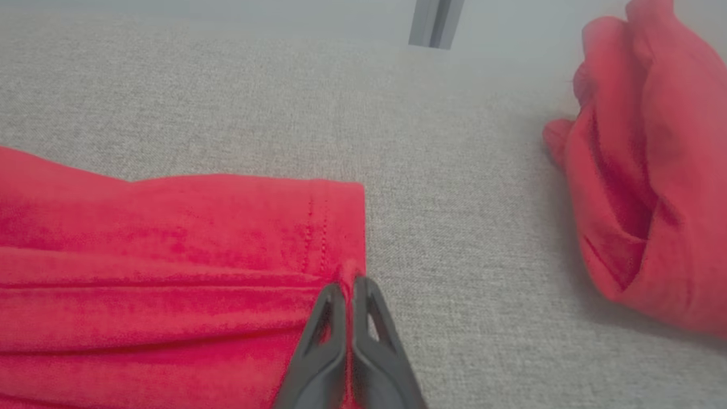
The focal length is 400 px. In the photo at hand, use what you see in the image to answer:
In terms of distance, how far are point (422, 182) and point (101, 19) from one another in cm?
24.2

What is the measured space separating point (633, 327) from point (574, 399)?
0.042 meters

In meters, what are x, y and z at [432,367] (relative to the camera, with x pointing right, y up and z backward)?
(0.020, -0.047, -0.110)

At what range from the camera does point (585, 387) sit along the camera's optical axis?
0.114m

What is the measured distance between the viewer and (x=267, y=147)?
6.78 inches

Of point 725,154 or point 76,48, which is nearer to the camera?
point 725,154

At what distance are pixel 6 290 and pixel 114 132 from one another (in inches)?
3.49

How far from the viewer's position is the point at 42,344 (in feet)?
0.287

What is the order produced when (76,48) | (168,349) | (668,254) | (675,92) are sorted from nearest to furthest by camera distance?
(168,349), (668,254), (675,92), (76,48)

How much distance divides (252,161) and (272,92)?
6.4cm

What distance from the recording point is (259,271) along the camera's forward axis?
109 millimetres

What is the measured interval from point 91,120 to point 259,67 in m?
0.095

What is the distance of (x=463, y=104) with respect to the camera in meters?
0.233

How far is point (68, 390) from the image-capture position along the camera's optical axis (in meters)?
0.084

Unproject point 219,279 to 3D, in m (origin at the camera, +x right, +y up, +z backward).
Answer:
(-0.040, -0.020, -0.105)

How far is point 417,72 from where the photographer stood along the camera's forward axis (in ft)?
0.843

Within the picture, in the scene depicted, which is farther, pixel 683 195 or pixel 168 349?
pixel 683 195

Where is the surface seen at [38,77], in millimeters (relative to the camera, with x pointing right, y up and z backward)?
(-160, 63, -192)

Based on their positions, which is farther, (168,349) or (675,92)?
(675,92)

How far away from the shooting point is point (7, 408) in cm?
8.1

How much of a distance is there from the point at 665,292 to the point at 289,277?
0.367 ft

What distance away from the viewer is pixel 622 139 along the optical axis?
0.506 feet

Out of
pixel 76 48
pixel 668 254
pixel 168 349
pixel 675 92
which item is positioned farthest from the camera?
pixel 76 48
